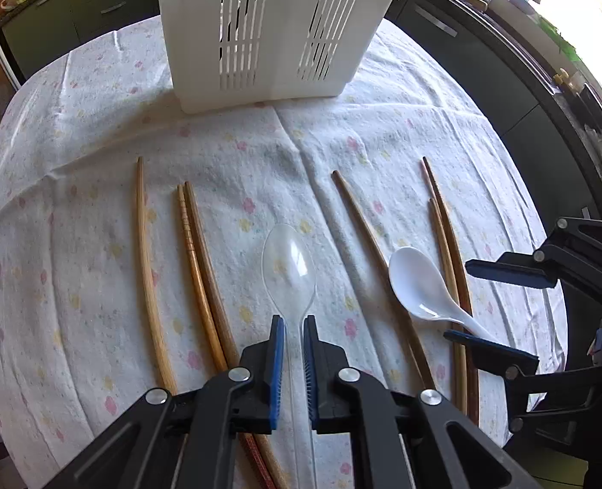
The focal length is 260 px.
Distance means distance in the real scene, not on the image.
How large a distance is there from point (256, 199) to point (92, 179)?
0.117 m

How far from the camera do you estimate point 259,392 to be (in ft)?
0.243

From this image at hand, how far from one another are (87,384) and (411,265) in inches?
8.04

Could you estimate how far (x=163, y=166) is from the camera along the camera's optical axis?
147mm

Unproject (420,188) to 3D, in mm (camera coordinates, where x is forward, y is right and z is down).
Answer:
(184, 91, -43)

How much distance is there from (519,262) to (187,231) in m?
0.194

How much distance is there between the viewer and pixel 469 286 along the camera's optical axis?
0.169 meters

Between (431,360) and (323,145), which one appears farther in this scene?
(323,145)

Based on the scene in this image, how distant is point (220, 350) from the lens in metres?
0.122

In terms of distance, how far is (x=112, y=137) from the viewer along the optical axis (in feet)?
0.480

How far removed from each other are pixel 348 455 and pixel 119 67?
0.372 metres

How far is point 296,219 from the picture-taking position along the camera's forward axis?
15.4cm

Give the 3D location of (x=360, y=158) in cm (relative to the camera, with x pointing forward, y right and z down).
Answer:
(17.9, 4.3, -6.1)

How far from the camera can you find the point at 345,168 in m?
0.173

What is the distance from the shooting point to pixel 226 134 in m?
0.163

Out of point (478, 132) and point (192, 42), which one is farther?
point (478, 132)

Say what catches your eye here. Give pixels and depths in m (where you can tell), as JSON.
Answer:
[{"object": "white slotted utensil holder", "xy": [268, 43], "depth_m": 0.127}, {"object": "clear plastic spoon", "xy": [289, 261]}, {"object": "cluttered counter", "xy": [585, 107]}, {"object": "round table", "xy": [58, 184]}]

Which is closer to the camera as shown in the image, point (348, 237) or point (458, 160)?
point (348, 237)
